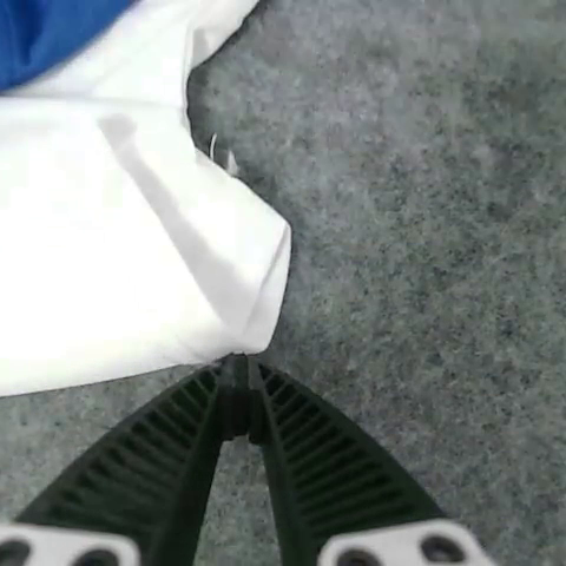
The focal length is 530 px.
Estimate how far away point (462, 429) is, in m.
0.14
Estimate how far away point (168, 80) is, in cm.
13.9
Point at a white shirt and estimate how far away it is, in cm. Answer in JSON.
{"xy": [72, 271], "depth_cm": 12.9}
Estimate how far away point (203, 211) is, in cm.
13.2
